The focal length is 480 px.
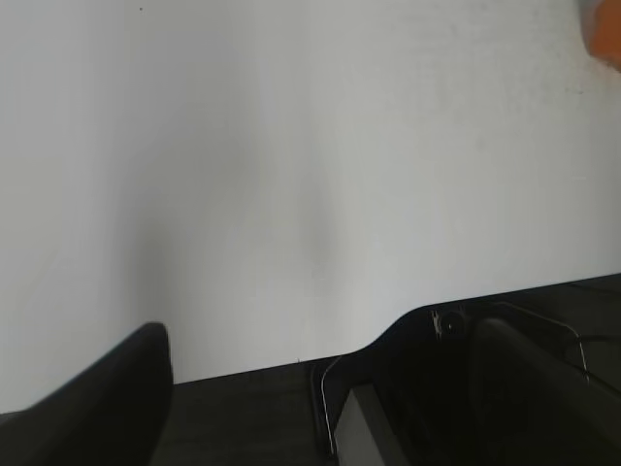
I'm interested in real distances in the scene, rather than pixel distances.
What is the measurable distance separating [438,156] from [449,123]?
25 mm

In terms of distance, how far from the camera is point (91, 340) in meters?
0.331

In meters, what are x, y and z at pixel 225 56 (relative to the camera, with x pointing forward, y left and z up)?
(0.336, 0.059, 0.112)

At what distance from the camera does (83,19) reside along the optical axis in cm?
33.5

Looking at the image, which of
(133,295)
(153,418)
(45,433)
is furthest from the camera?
(133,295)

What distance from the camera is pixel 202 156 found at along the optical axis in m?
0.335

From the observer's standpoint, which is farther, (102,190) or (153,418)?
(102,190)

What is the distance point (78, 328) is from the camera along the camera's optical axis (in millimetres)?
331

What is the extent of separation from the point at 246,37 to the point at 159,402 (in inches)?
11.28

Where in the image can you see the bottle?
(607, 28)

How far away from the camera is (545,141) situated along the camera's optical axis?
1.108ft

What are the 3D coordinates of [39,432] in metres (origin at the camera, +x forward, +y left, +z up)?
(0.069, 0.039, -0.031)

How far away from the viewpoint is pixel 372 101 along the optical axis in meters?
0.337

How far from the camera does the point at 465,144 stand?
1.106 ft

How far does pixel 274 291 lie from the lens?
0.333m

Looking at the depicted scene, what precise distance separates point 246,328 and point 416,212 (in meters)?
0.144

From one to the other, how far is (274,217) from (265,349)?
91mm

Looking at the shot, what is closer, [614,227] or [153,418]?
[153,418]
